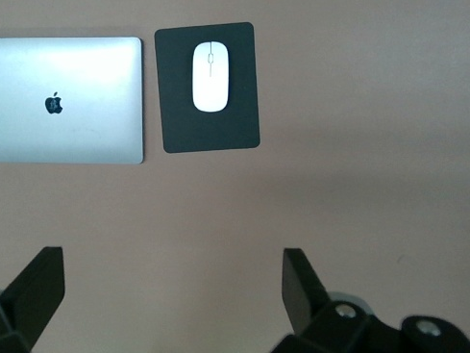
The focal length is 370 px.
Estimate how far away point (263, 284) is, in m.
0.663
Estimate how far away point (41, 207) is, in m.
0.661
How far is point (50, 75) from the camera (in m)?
0.625
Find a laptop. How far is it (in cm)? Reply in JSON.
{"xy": [56, 99], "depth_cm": 63.0}
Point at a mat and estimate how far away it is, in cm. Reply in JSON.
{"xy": [209, 132], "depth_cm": 63.4}
